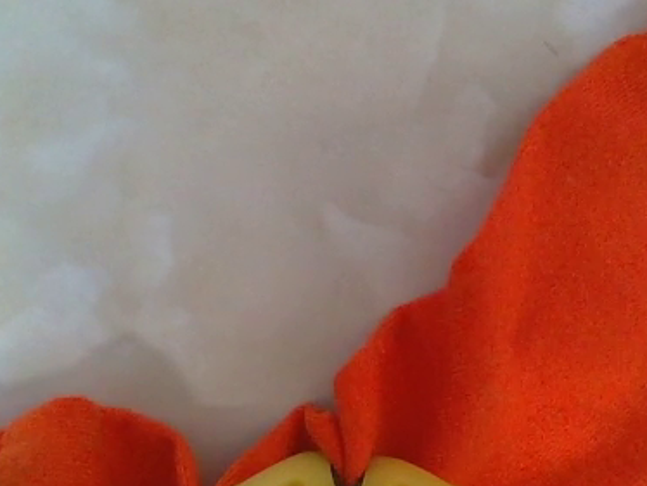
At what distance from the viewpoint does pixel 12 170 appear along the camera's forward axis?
3.51 inches

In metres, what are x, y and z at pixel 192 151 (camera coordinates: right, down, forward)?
(-0.017, -0.012, 0.091)

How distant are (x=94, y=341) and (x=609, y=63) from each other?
8.0cm

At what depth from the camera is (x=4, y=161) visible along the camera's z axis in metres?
0.089

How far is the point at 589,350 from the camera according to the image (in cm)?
9.3

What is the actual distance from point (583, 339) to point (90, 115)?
73 mm

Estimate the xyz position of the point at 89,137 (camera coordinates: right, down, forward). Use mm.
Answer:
(-31, -14, 90)

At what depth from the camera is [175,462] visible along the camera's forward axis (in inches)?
3.61

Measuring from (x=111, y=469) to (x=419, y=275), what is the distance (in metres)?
0.049

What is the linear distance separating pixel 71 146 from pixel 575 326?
0.072 meters

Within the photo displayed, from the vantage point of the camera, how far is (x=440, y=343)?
9.2 cm

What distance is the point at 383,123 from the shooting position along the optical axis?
0.093 m

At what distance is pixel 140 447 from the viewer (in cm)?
9.1

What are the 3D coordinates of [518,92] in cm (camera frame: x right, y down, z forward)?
(2.7, -2.1, 9.4)

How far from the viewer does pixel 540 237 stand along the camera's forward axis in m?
0.092

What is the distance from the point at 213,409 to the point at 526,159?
0.180 feet

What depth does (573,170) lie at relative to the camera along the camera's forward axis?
92 mm

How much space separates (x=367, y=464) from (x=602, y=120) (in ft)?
0.184
